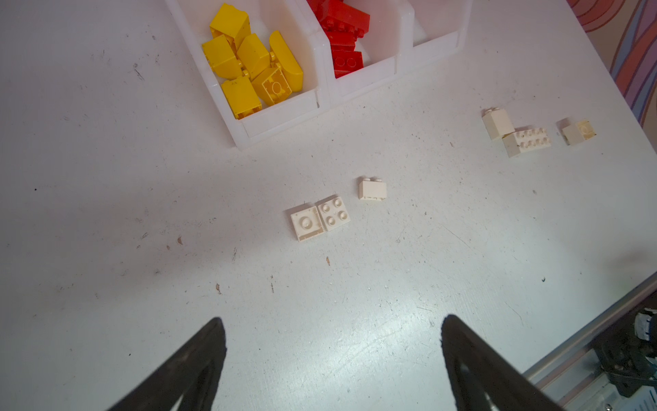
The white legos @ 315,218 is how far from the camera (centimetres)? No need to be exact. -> 28 cm.
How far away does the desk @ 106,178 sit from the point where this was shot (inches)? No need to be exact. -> 10 in.
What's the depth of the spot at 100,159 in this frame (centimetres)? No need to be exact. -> 25 cm.
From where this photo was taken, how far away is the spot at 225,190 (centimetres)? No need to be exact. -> 27 cm.
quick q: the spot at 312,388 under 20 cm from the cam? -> No.
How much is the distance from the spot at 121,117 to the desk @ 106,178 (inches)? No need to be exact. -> 3 in.
